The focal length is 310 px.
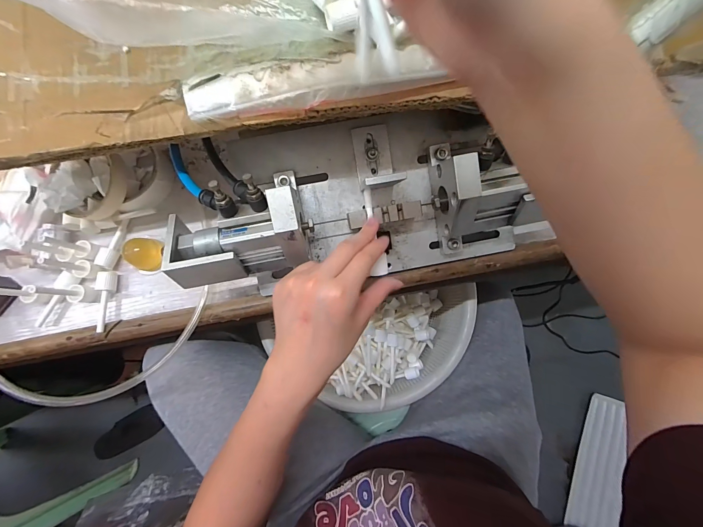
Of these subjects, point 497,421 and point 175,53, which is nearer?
point 175,53

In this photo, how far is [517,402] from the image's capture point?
44.0 centimetres

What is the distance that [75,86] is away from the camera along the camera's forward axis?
237mm

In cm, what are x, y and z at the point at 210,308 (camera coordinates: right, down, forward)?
(-15.3, 4.9, 33.5)

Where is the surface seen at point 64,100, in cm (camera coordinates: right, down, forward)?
(-21.9, -12.4, 23.5)

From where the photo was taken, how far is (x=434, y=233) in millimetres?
330

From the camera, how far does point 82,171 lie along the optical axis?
1.071 ft

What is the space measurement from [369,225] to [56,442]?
1431mm

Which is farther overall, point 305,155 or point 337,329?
point 305,155

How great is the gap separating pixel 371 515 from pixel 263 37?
404 mm

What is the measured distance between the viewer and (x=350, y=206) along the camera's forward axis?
320 millimetres

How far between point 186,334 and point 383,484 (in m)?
0.239

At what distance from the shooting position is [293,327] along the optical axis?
0.766 feet

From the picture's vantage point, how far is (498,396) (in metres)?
0.435

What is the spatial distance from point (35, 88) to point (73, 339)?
241mm

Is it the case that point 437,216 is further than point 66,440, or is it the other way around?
point 66,440

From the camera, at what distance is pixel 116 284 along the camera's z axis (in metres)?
0.343

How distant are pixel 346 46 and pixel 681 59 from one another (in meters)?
0.252

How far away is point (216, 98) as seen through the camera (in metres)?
0.221

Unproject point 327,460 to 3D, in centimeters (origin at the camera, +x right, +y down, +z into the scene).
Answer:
(-3.1, 25.9, 40.7)

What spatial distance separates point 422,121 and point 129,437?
1215mm

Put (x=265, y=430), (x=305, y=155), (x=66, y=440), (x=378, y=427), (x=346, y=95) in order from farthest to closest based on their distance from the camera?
(x=66, y=440), (x=378, y=427), (x=305, y=155), (x=265, y=430), (x=346, y=95)

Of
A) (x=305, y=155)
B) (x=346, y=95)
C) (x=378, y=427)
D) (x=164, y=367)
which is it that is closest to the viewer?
(x=346, y=95)
